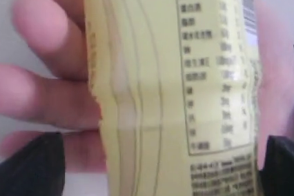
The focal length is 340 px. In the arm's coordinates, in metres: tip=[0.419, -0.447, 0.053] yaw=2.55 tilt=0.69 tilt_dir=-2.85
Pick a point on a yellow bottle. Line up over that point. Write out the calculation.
Yellow bottle: pixel (173, 92)
Spot straight below the gripper: (169, 159)
Gap right in the picture ≈ -0.015 m
Gap up in the picture ≈ 0.021 m
Picture right, in the arm's axes = (cos(yaw), sin(yaw)) = (cos(2.55), sin(2.55)) = (-0.830, 0.558)
Picture up, in the arm's axes = (-sin(yaw), cos(yaw)) = (-0.558, -0.830)
Move = gap right × picture right + gap up × picture up = -0.015 × (-0.830, 0.558) + 0.021 × (-0.558, -0.830) = (0.001, -0.026) m
Target = tip + move = (0.419, -0.447) + (0.001, -0.026) = (0.420, -0.473) m
Length of the move = √(0.001² + (-0.026)²) = 0.026 m
Already lined up (within 0.02 m)? 0.026 ≥ 0.02, so no
